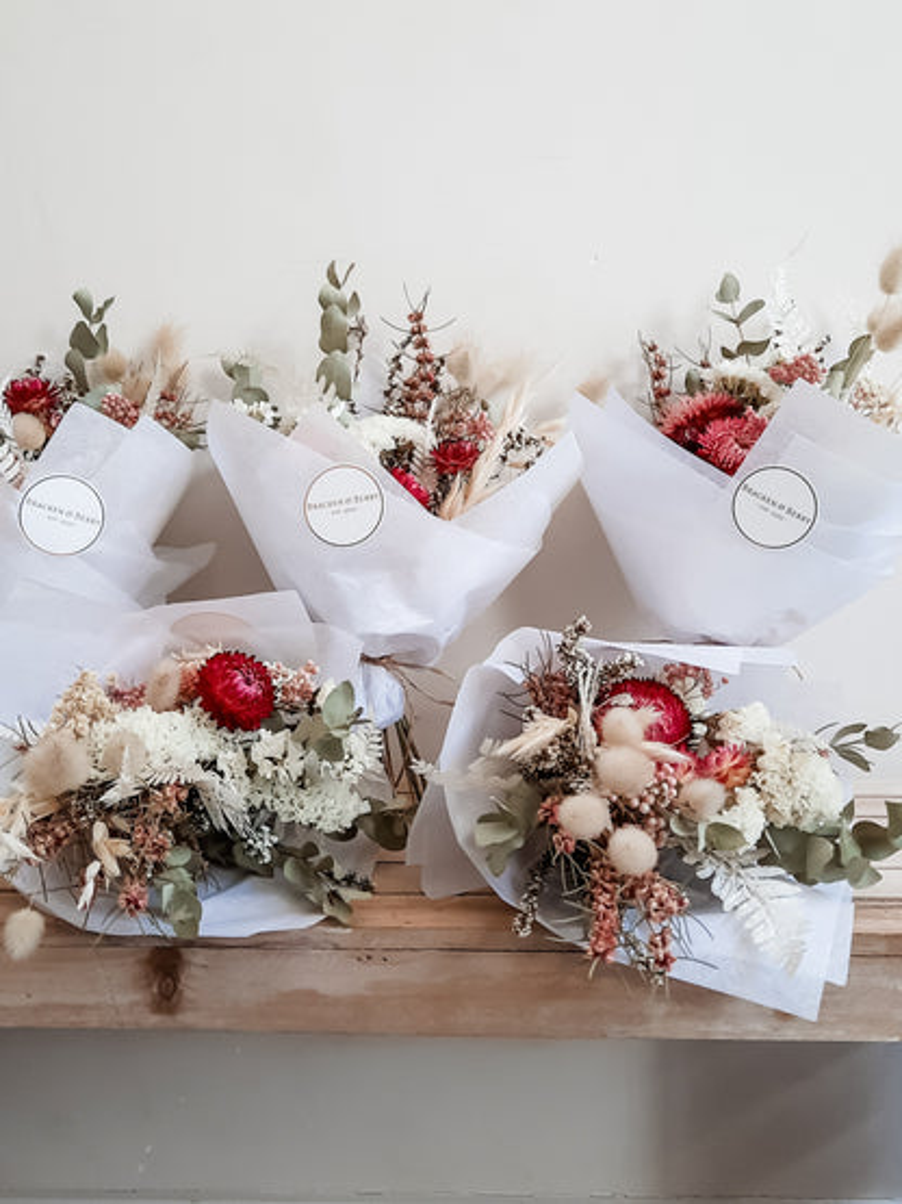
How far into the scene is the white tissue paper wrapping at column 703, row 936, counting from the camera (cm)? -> 97.6 centimeters
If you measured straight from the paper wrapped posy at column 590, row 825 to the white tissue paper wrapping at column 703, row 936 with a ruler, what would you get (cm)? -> 10.8 centimeters
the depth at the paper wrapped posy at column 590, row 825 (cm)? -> 92.4 centimeters
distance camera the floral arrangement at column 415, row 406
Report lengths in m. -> 1.119 meters
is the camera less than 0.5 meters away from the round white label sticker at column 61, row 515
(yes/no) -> no
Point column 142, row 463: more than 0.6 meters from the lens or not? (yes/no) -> yes
